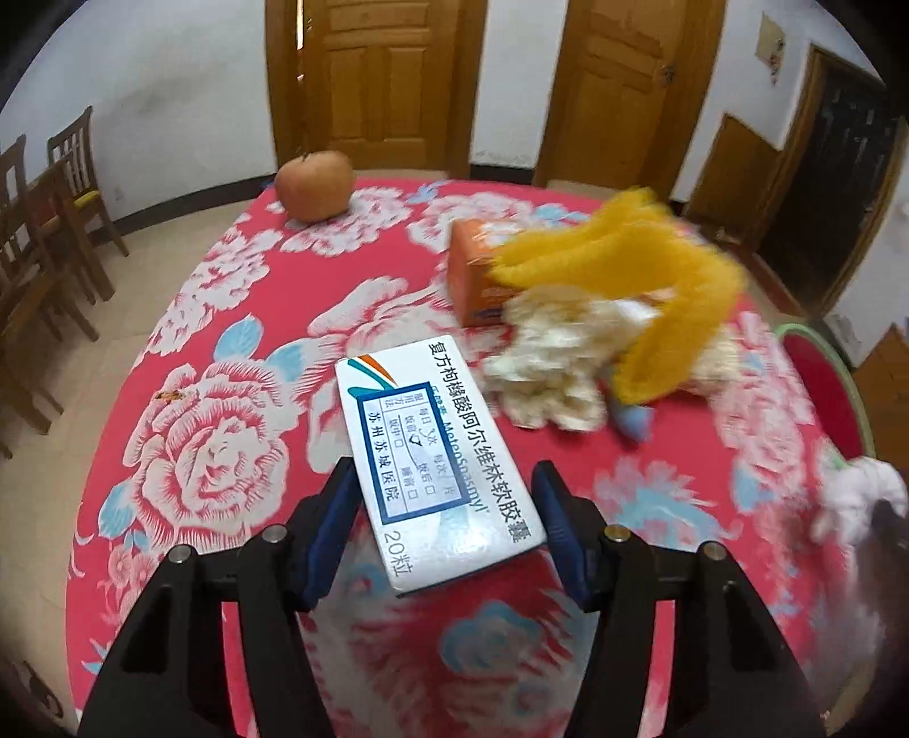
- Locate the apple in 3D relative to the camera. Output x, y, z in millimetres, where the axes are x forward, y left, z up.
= (237, 110, 154)
